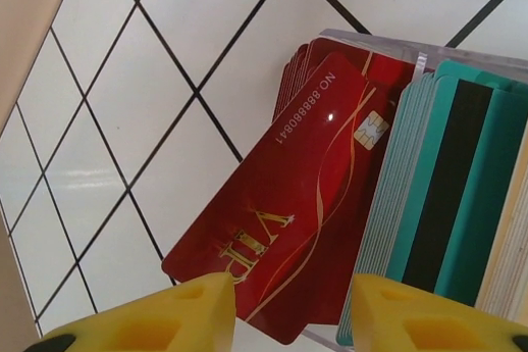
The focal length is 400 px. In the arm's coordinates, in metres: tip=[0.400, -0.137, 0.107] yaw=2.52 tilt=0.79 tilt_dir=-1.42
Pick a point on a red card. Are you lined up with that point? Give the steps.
Red card: pixel (269, 227)
Spot straight below the gripper: (356, 265)
Gap right in the picture ≈ -0.023 m
Gap up in the picture ≈ 0.010 m
Picture right, in the arm's axes = (cos(yaw), sin(yaw)) = (cos(2.52), sin(2.52)) = (-0.813, 0.582)
Picture up, in the arm's axes = (-sin(yaw), cos(yaw)) = (-0.582, -0.813)
Move = gap right × picture right + gap up × picture up = -0.023 × (-0.813, 0.582) + 0.010 × (-0.582, -0.813) = (0.013, -0.022) m
Target = tip + move = (0.400, -0.137) + (0.013, -0.022) = (0.413, -0.159) m
Distance to move = √(0.013² + (-0.022)²) = 0.026 m
Lined up (within 0.02 m)? 0.026 ≥ 0.02, so no
